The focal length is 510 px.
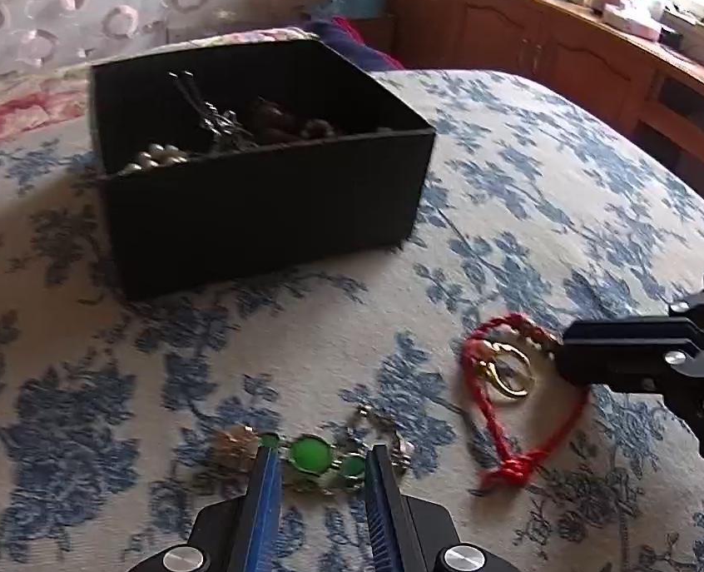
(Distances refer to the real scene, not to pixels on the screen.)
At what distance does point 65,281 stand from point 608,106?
1.403 metres

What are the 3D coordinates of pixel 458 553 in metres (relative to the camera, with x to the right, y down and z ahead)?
(0.018, 0.043, 0.074)

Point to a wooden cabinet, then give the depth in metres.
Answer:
(557, 35), 1.272 metres

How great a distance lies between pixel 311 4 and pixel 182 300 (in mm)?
2222

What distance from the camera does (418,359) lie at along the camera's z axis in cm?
18.3

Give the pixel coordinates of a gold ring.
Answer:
(507, 372)

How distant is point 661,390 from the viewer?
0.148m

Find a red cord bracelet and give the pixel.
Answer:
[507, 426]

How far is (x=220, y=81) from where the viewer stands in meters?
0.257

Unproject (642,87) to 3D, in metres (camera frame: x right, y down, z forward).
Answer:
(0.753, -0.529, 1.103)

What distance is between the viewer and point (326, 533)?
0.131 metres

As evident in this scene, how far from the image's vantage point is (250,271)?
0.657 ft

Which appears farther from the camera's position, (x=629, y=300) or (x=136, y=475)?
(x=629, y=300)

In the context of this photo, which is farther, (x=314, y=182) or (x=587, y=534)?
(x=314, y=182)

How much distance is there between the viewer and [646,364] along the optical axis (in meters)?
0.155

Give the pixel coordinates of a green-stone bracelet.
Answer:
(316, 455)

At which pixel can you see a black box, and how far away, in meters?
[258, 185], 0.174 meters

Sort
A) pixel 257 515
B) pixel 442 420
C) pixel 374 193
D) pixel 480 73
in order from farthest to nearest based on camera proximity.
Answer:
pixel 480 73 > pixel 374 193 > pixel 442 420 > pixel 257 515

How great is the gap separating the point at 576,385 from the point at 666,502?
0.059 meters

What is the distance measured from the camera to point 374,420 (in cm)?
16.1

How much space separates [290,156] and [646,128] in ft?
4.461

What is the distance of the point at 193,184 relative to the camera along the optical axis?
0.162 m
